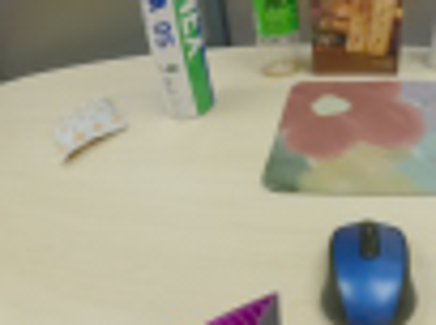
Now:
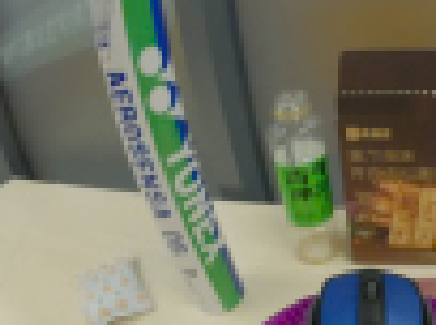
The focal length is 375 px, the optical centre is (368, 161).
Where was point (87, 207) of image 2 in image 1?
[56, 82]
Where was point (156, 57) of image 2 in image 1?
out of view
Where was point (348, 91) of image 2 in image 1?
out of view
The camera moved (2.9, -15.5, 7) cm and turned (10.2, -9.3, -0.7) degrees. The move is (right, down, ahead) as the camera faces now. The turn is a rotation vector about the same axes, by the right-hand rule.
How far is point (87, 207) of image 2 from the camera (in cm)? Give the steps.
In image 1: (56, 82)
Lens distortion: too large to triangulate
Depth ≈ 59.4 cm
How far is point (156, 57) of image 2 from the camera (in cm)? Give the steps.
In image 1: out of view, so can't triangulate
Depth ≈ 26.2 cm
